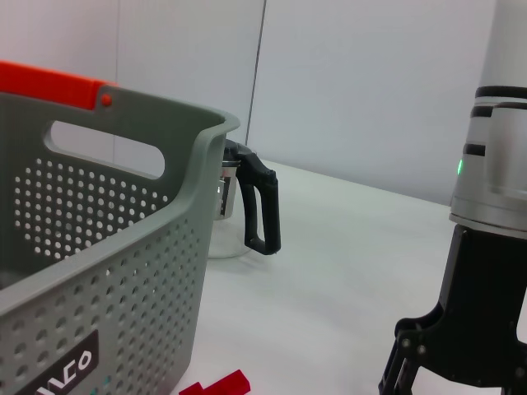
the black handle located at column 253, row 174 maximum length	11 cm
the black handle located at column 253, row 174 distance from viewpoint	51 cm
